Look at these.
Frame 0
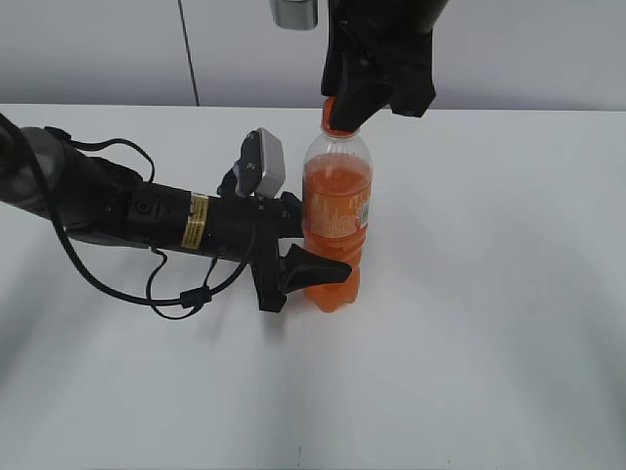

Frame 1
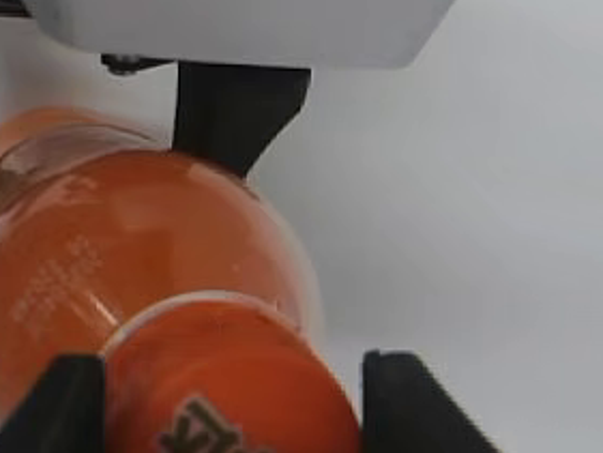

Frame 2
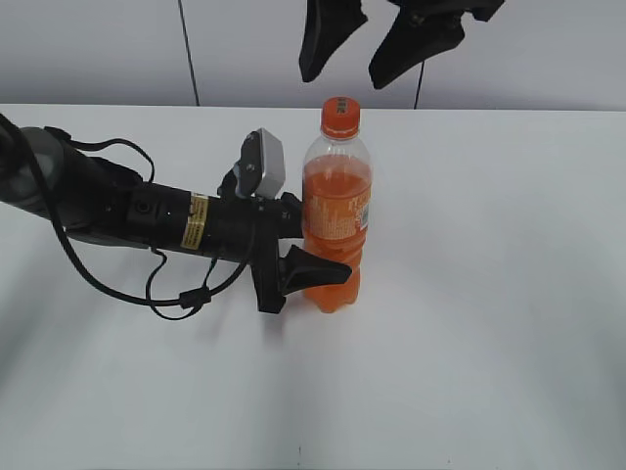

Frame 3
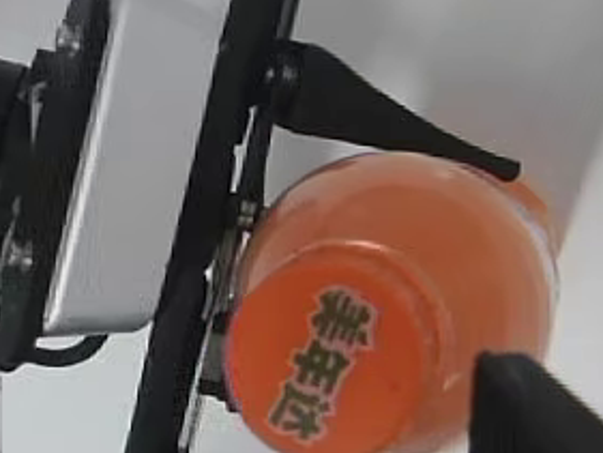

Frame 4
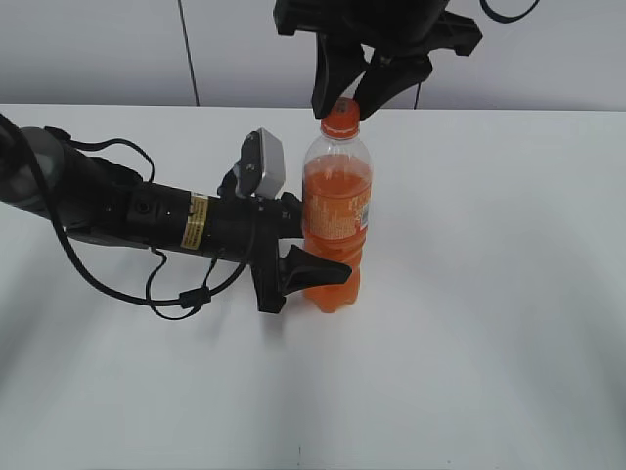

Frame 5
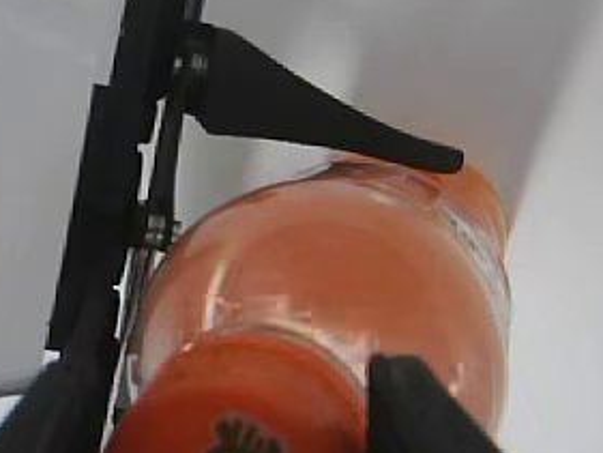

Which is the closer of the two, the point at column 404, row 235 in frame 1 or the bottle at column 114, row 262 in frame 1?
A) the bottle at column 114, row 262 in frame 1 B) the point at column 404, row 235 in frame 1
A

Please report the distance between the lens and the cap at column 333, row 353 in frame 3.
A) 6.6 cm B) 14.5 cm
B

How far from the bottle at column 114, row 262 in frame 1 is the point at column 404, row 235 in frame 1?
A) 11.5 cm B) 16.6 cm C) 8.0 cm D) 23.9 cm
D

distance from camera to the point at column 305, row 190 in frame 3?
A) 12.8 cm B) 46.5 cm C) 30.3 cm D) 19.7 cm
D

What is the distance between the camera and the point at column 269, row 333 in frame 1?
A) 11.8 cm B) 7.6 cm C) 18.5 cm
A

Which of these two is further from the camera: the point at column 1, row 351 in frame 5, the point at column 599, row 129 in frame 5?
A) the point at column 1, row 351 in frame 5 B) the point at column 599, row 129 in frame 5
B

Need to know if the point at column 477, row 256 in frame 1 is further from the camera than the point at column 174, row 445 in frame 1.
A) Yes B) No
A

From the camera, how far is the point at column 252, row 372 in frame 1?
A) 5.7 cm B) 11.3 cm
B

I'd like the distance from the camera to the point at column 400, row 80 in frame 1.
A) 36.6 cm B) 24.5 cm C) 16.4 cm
A

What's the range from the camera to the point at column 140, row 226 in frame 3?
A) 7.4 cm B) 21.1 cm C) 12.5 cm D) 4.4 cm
B

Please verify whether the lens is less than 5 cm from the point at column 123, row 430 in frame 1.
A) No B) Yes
A

